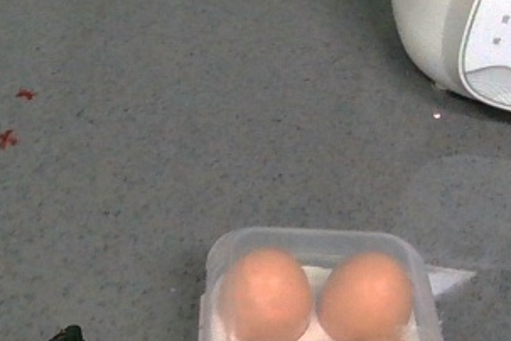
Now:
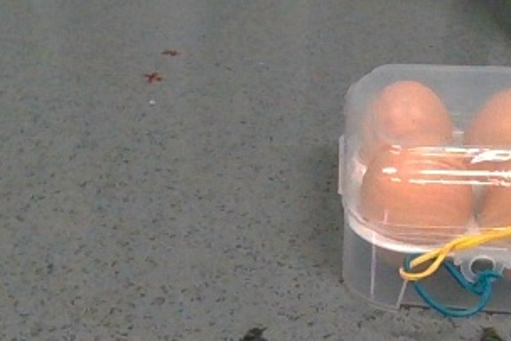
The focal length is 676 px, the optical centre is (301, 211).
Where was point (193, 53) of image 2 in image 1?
[52, 92]
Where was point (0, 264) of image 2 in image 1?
out of view
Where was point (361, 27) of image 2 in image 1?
[237, 46]
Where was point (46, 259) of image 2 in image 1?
out of view
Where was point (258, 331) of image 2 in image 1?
out of view
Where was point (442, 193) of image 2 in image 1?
out of view
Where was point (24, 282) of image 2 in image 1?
out of view
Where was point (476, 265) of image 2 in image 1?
out of view
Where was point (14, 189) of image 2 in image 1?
out of view
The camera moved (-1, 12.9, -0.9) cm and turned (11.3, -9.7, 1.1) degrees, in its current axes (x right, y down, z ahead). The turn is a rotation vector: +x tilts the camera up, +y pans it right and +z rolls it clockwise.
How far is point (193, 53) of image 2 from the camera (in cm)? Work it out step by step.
In image 1: (52, 92)
Lens distortion: small
Corrected for the turn = (52, 92) rotated by (-11.3, 9.7, -1.1) degrees = (177, 233)
Disparity in y = 233 − 53 = 180 px
Pixels from centre = 233 − 211 = 22 px
Depth = (focal length × move down − pixels from centre × move ahead) ÷ disparity = (676 × 12.9 − 22 × (-0.9)) ÷ 180 = (8720.4 − (-19.8)) ÷ 180 = 8740.2 ÷ 180 = 48.6 cm
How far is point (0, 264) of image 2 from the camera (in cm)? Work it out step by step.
In image 1: out of view, so can't triangulate
Estimated depth ≈ 26.6 cm
